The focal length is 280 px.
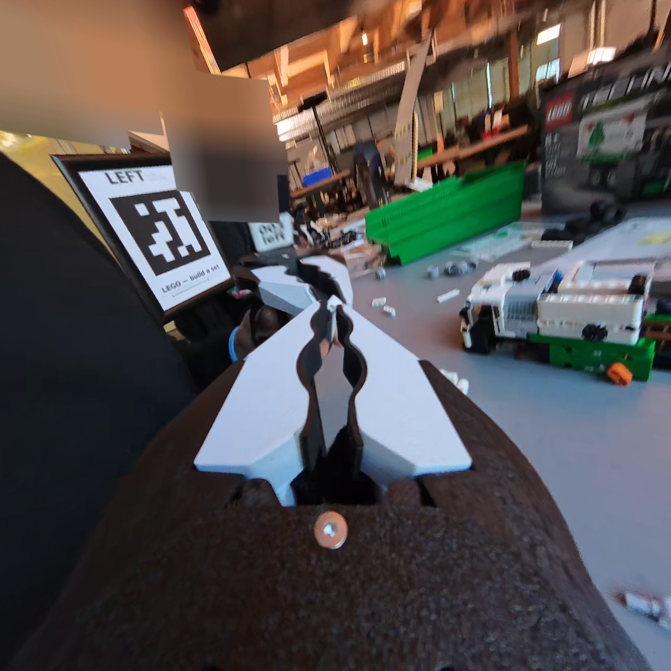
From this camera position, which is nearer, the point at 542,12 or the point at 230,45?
the point at 230,45

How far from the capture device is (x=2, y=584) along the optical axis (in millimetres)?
126

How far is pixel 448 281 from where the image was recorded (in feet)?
1.478

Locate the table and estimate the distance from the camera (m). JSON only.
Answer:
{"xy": [508, 454], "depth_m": 0.066}

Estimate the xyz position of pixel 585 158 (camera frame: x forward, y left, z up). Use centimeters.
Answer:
(45.0, -40.0, 28.3)

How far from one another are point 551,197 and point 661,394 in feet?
1.552

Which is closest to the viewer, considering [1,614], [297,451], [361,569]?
[361,569]

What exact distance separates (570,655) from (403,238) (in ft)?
1.931

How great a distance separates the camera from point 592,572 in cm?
13.0

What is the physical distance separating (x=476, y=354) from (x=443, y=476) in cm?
25.3

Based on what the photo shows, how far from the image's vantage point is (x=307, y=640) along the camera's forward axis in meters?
0.038

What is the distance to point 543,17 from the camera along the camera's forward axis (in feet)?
15.251

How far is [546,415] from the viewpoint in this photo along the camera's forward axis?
0.203 metres

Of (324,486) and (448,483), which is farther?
(324,486)

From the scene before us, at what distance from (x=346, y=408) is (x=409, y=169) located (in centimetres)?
118.4

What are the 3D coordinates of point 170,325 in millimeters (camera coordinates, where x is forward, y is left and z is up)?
(889, 520, 31)

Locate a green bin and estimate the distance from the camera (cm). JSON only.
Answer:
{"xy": [446, 214], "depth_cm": 55.3}

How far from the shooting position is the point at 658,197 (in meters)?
0.403

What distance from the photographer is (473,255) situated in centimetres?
50.4
